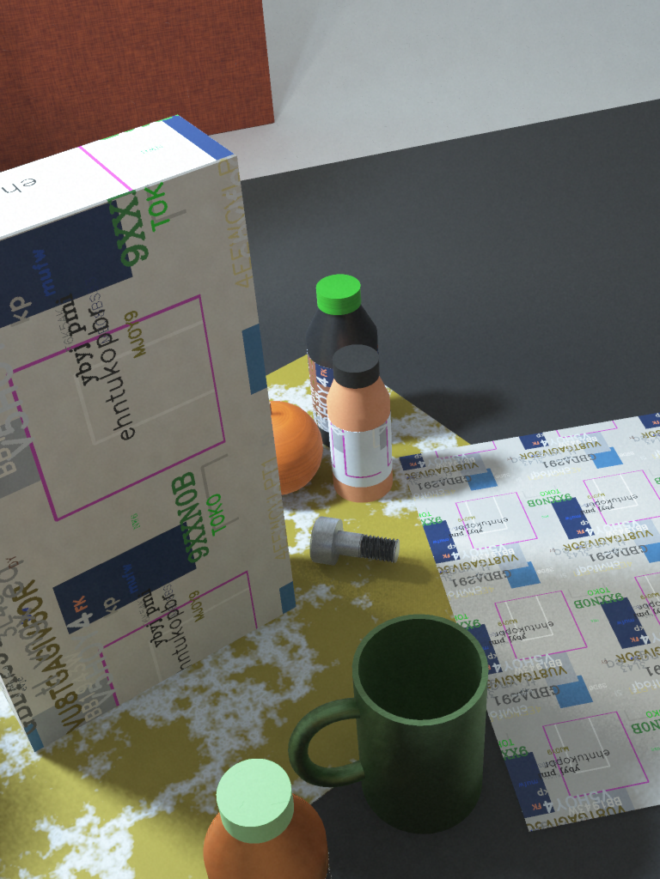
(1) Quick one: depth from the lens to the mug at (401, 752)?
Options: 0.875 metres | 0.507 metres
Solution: 0.507 metres
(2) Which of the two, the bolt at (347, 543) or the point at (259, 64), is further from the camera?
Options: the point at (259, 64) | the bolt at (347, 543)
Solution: the point at (259, 64)
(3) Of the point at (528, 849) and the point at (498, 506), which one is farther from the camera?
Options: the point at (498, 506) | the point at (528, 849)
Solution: the point at (498, 506)
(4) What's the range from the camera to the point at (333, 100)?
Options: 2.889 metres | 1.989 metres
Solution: 2.889 metres
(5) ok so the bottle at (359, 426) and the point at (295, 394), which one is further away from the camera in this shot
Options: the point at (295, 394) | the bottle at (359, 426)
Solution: the point at (295, 394)
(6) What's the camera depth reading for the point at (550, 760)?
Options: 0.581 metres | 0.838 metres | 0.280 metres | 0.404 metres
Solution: 0.581 metres
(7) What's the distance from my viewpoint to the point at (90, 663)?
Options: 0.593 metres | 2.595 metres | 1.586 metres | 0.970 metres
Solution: 0.593 metres
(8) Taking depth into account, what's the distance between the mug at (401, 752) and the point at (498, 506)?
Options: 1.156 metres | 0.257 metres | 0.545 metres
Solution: 0.257 metres
